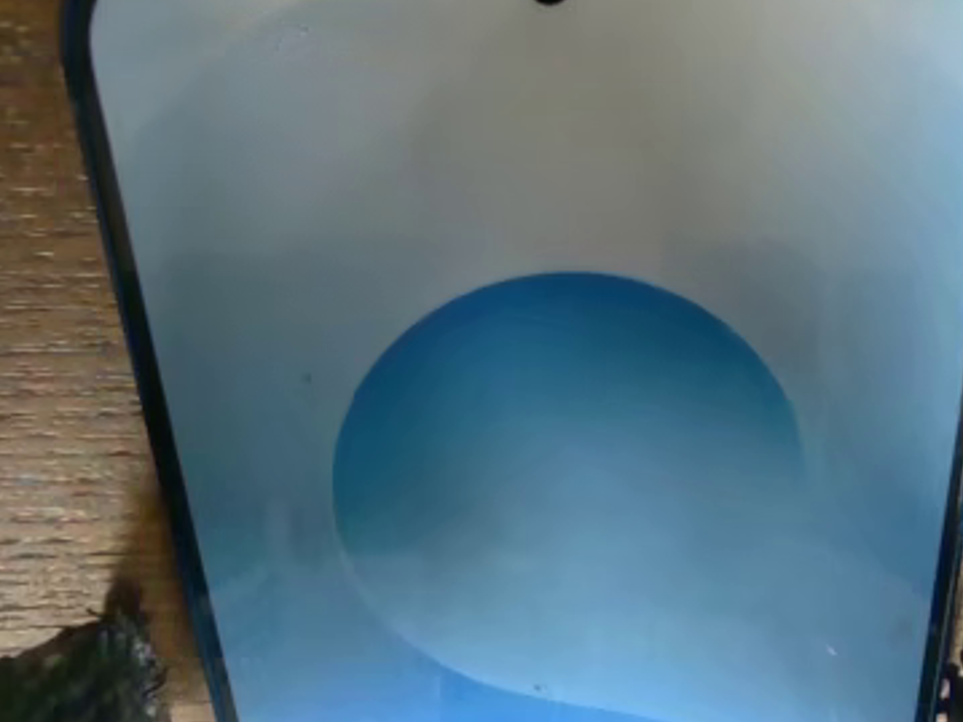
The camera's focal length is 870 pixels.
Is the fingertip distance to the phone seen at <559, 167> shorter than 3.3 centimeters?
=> nope
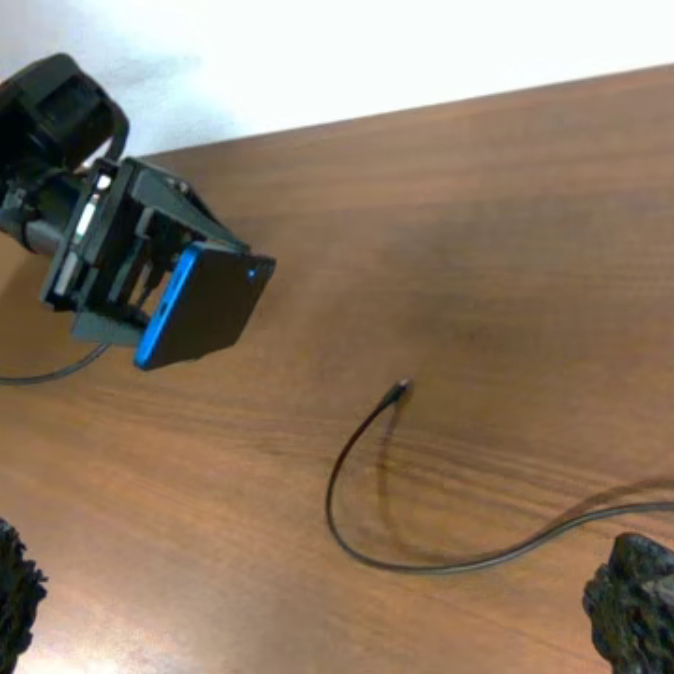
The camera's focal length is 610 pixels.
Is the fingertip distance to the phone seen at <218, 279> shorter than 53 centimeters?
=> yep
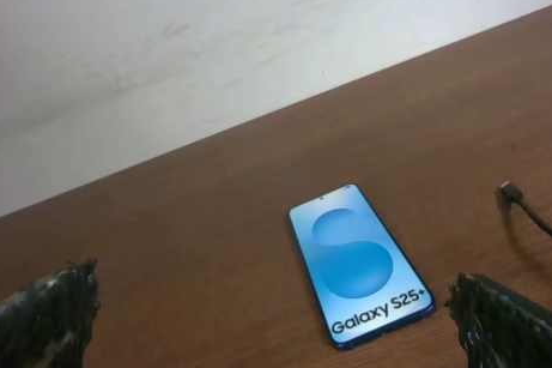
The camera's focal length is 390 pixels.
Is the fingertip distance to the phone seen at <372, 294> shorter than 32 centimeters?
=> yep
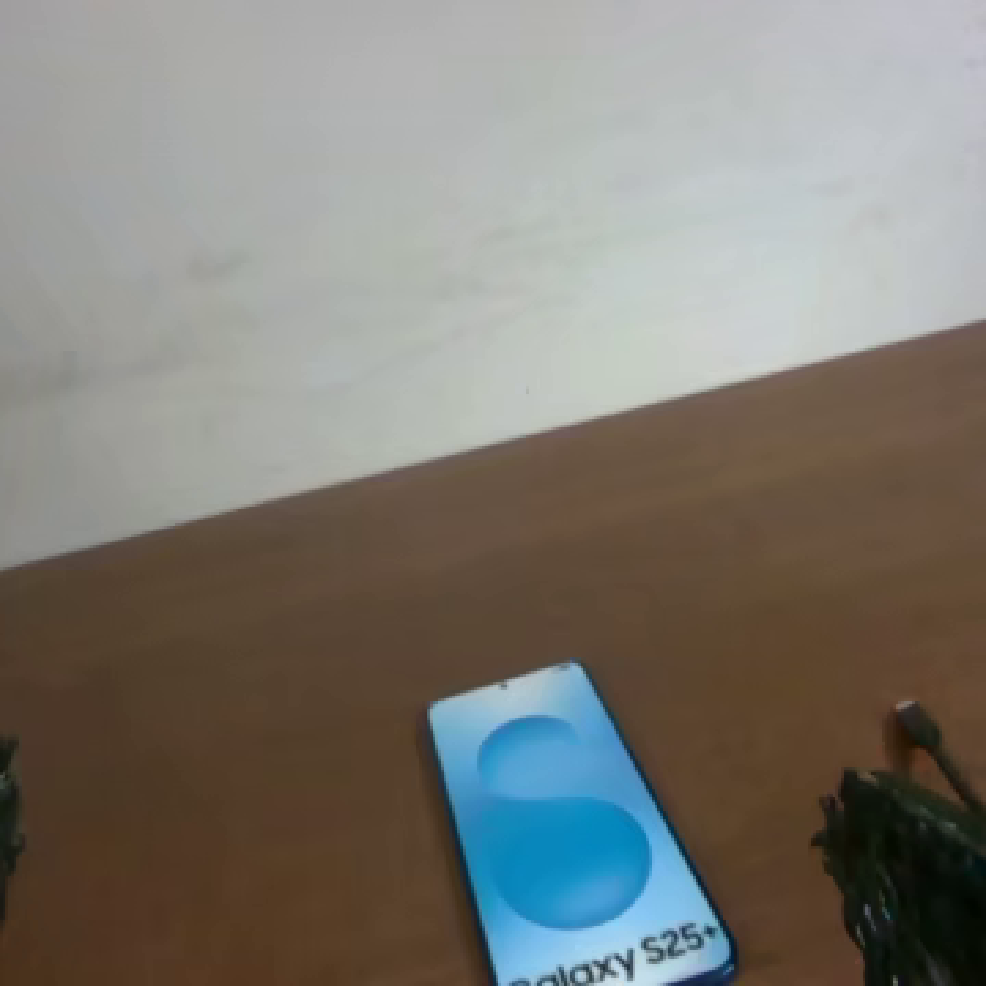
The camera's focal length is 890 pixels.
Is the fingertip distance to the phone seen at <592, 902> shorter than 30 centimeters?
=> yep
